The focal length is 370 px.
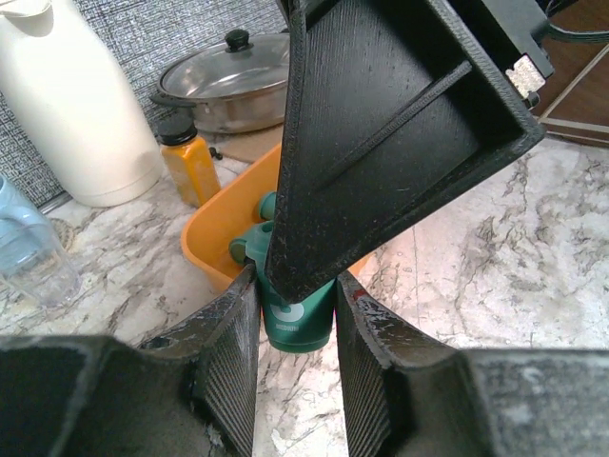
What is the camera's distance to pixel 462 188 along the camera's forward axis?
96 millimetres

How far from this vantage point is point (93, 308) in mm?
379

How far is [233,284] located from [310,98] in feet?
0.203

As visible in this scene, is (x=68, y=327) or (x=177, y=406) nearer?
(x=177, y=406)

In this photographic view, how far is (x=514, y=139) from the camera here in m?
0.090

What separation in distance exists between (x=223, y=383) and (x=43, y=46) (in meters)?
0.425

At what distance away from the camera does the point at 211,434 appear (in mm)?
83

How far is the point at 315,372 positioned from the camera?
30.9 cm

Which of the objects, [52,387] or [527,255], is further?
[527,255]

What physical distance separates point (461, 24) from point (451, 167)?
0.034 meters

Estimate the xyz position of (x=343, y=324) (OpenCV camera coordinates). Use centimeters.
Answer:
(1.3, 3.1, 12.1)

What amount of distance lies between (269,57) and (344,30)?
2.164 feet

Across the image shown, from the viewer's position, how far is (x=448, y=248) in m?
0.389

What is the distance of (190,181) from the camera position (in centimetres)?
44.1

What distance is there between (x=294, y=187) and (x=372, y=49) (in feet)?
0.134

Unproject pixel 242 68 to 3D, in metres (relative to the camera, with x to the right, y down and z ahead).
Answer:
(-0.113, -0.294, 0.673)

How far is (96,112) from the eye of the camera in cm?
42.1

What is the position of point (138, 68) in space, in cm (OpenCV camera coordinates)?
(-27.0, -26.3, 60.1)

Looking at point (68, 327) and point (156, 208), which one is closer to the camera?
point (68, 327)

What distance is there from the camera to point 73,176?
0.458 m

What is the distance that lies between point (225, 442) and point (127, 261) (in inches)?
14.81

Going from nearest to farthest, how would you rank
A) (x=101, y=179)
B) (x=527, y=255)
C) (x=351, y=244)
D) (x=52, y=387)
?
1. (x=52, y=387)
2. (x=351, y=244)
3. (x=527, y=255)
4. (x=101, y=179)

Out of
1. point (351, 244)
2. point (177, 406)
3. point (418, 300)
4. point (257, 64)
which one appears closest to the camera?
point (177, 406)
